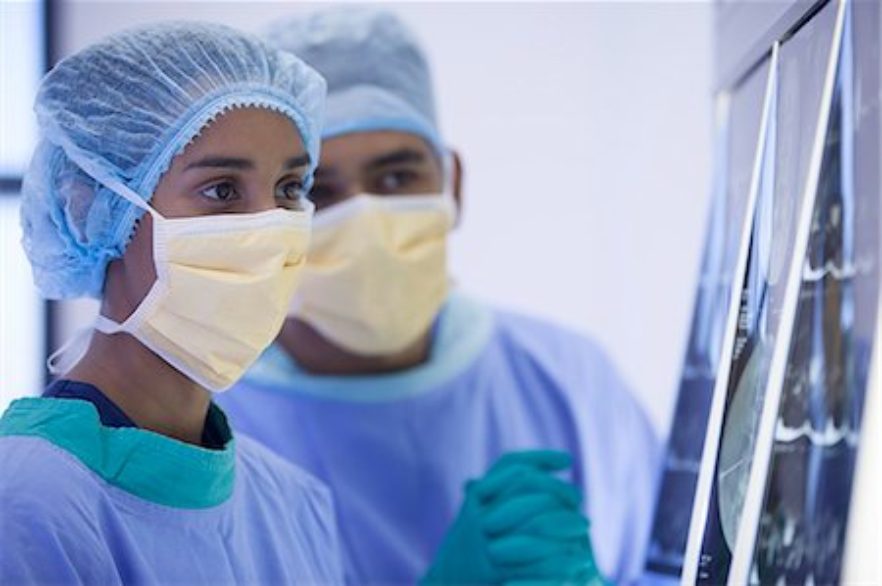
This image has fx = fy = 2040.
- If I'm looking through this camera, how far away is the x-ray of spine seen at (706, 318)?
- 1.68 m
- What's the distance to the blue surgical cap seen at (140, 136) from the camera position?
- 1.31 m
- Looking at this photo, what's the depth of the surgical mask seen at (216, 289)?
- 1.34 m
- distance the surgical mask seen at (216, 289) and the blue surgical cap seen at (140, 136)
- 0.11 m
- is the point at (771, 146) further away than 0.55 m from cam
- yes
- If you stretched a string from the point at (202, 57) straight to the x-ray of spine seen at (706, 318), how long would it be?
- 0.54 m
